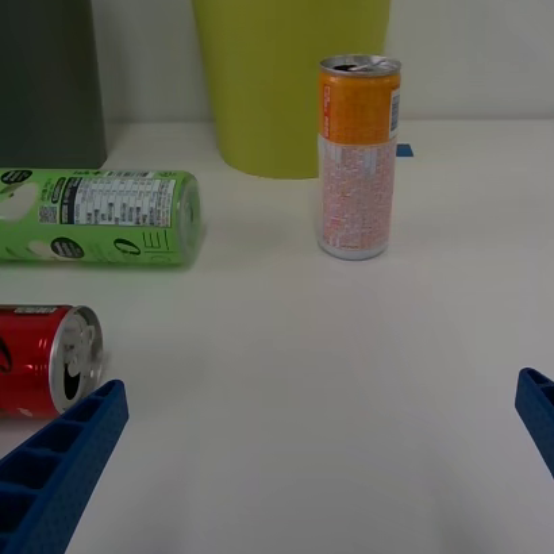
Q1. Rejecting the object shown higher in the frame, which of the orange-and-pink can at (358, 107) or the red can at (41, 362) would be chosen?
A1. The red can

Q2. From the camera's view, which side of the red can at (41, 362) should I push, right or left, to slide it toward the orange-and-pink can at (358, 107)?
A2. Left

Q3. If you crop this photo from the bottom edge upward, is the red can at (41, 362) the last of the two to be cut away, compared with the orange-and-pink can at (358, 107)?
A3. No

